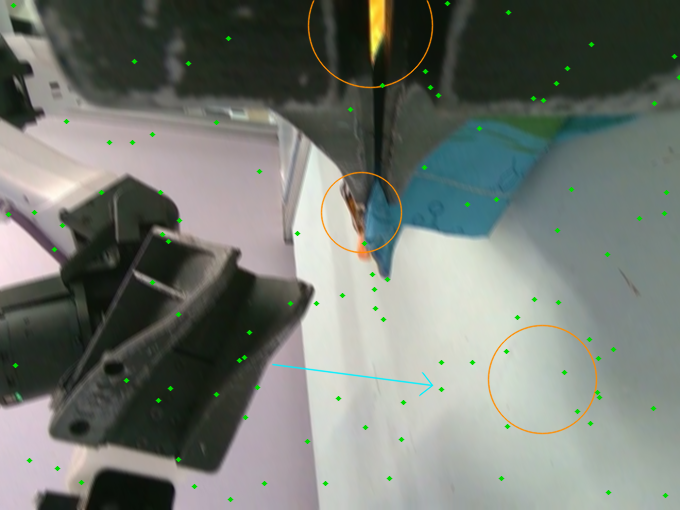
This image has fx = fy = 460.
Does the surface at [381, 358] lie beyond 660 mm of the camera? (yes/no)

No

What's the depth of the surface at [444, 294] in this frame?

Roughly 250 mm.

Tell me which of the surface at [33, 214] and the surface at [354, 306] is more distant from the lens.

That's the surface at [354, 306].

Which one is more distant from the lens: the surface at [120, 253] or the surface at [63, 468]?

That would be the surface at [63, 468].

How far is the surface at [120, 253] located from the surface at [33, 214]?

About 94 mm.

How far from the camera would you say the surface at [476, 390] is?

Depth: 215 mm.

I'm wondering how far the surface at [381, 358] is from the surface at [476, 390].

They're about 131 mm apart.

